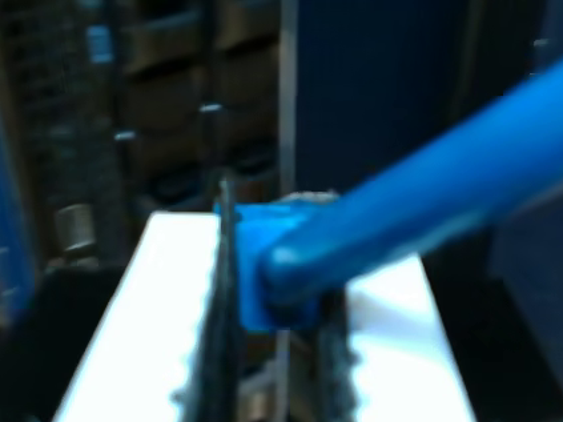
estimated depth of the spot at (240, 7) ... 21.4 cm
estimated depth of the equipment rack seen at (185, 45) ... 21.1 cm
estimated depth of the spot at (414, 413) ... 6.9 cm
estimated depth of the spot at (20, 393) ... 7.2 cm
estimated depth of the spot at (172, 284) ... 8.8 cm
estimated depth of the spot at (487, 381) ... 7.4 cm
